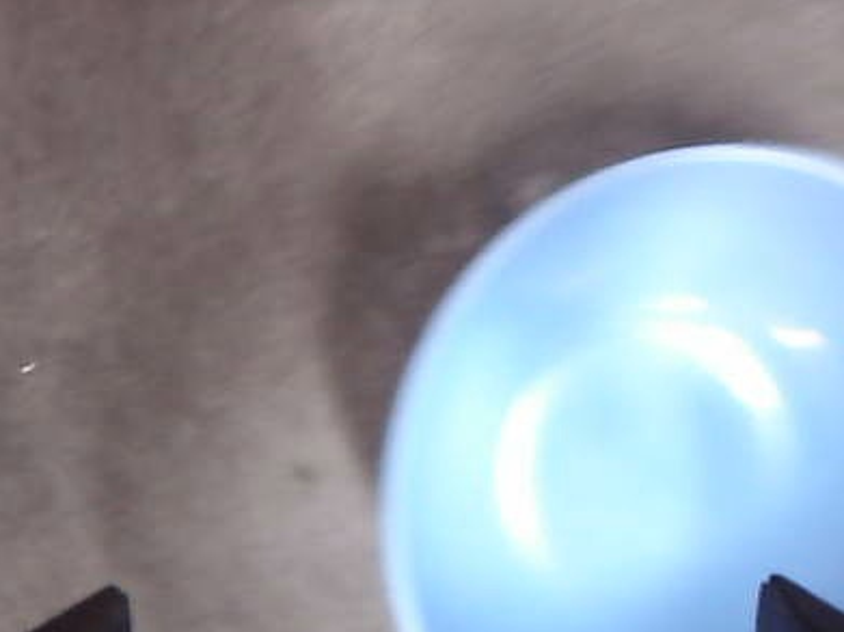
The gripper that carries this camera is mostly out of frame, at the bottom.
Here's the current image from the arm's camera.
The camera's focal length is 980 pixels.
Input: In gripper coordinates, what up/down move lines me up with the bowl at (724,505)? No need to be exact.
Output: In the gripper frame, the vertical correction needed to align with the bowl at (724,505) is 4 cm down.
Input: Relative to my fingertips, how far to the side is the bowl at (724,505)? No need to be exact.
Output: 6 cm right to line up with the bowl at (724,505).
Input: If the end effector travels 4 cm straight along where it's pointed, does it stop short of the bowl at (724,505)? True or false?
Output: true
